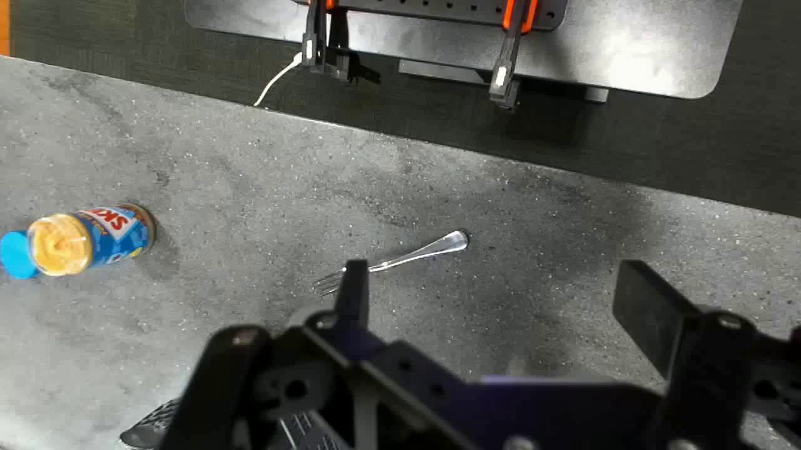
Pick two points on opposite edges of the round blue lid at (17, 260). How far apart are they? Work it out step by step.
Real size ≈ 7.0 cm
Opposite edges: (8, 232), (23, 278)
Apparent size = sqrt((23 - 8)^2 + (278 - 232)^2) = 48 px
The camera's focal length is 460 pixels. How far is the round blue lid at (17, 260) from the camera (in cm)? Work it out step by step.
Depth = focal length * real size / apparent size = 460 * 7.0 / 48 = 67.1 cm
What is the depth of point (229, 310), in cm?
63.0
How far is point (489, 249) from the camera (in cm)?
53.1
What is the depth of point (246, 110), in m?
0.57
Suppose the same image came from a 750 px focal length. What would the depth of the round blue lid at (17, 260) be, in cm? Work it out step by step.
Depth = focal length * real size / apparent size = 750 * 7.0 / 48 = 109.4 cm
